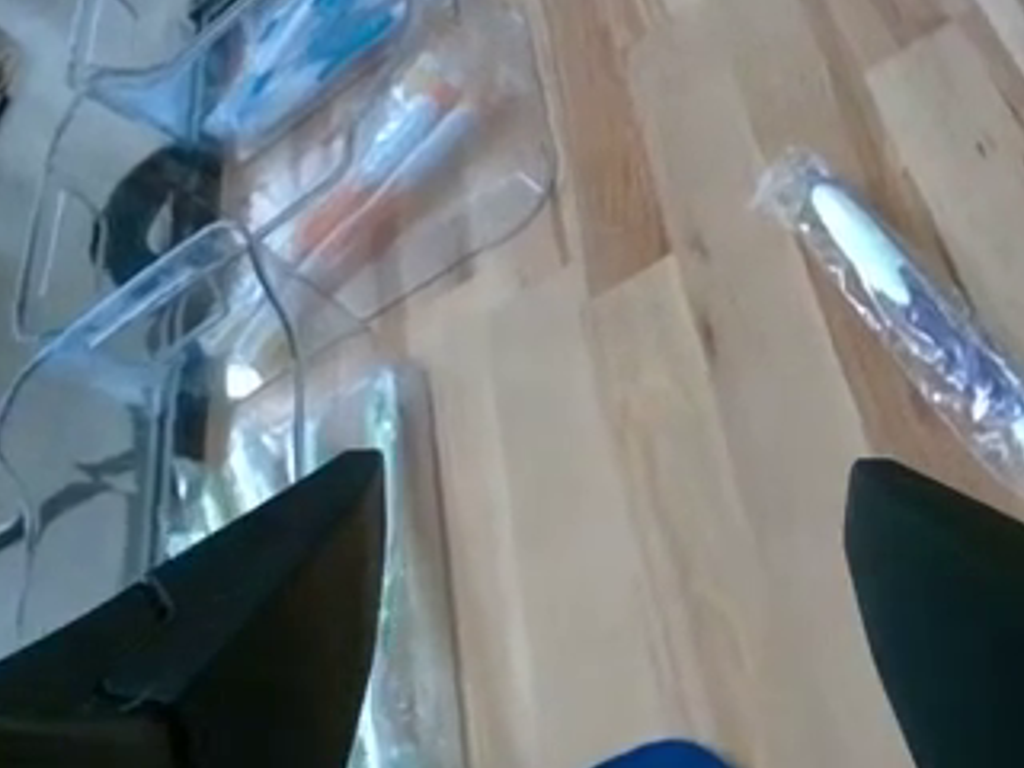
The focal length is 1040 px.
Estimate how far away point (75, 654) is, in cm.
6.5
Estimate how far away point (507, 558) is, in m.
0.386
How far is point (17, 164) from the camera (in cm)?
363.7
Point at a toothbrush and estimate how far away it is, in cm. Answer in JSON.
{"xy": [996, 414], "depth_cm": 29.7}
